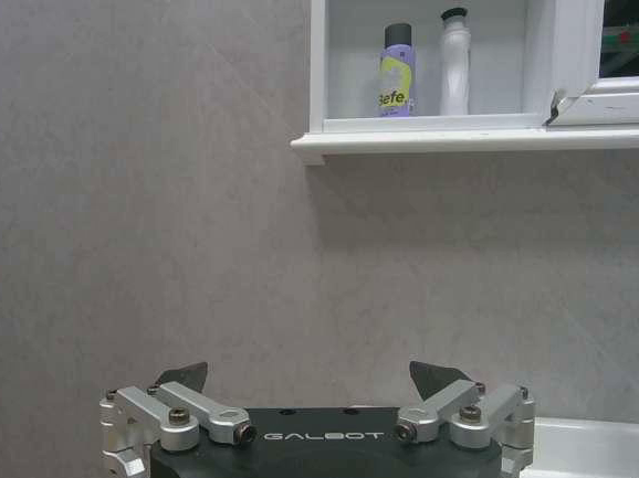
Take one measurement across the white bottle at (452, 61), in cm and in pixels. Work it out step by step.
Real size ≈ 3.4 cm
Edges: (442, 61), (469, 62)
Size in pixels = sqrt((469 - 442)^2 + (62 - 61)^2) = 27 px
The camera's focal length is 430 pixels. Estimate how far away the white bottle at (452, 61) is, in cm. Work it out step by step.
Distance from the camera = focal length * real size / size in pixels = 430 * 3.4 / 27 = 54.1 cm
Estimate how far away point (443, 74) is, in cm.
55.8
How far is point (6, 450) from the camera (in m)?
0.785
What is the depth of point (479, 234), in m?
0.613
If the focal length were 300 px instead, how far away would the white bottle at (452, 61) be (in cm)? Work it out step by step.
Distance from the camera = focal length * real size / size in pixels = 300 * 3.4 / 27 = 37.8 cm
